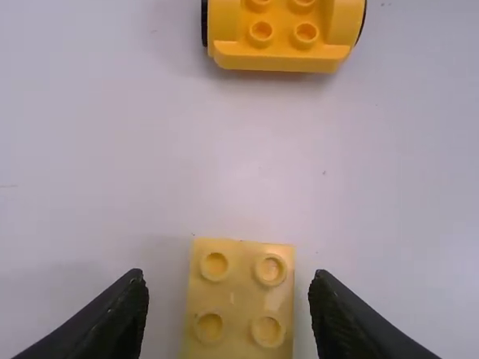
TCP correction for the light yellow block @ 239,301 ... Right by 0.4 centimeters; down by 0.2 centimeters
